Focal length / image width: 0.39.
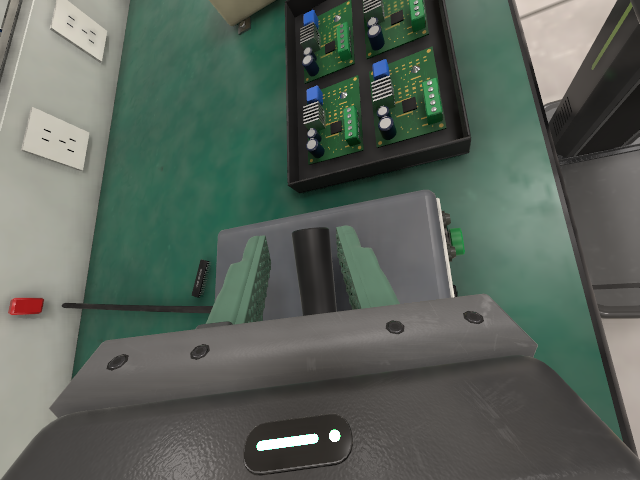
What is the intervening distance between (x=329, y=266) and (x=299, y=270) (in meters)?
0.020

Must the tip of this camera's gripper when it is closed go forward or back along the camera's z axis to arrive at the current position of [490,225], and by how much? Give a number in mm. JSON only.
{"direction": "forward", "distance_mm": 77}

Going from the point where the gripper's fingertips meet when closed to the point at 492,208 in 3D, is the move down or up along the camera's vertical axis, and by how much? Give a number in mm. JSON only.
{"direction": "up", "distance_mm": 32}

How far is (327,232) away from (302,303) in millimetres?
49

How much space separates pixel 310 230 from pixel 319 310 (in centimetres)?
5.0

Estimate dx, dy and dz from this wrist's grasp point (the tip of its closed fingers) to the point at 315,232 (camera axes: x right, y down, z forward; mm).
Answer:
(8, -8, 6)

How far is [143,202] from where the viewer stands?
0.482 meters

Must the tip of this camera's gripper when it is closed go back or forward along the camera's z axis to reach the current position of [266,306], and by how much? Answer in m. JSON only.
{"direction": "forward", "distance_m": 0.057}

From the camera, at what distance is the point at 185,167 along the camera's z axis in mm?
448

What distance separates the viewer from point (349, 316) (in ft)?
0.244

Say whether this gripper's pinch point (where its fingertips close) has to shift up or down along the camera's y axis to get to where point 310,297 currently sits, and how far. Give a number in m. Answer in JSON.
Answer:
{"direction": "down", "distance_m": 0.033}

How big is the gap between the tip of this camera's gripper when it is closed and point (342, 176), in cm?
15.5

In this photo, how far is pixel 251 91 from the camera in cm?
41.3

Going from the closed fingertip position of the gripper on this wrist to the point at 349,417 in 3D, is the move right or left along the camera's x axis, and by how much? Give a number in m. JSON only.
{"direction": "right", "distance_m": 0.016}

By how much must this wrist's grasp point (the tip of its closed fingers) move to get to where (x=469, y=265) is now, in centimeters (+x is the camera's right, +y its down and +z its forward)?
(14.5, 2.0, 7.8)

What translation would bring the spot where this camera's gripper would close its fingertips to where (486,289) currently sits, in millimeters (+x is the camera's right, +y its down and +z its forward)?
(155, 40, 69)

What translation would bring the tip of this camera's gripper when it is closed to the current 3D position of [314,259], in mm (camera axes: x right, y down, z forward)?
(7, 9, 5)

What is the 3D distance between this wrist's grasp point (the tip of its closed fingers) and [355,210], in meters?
0.059

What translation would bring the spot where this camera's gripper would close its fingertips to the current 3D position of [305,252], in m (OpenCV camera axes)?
(0.001, 0.005, 0.006)

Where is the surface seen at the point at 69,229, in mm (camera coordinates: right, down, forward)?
(-468, -20, 501)
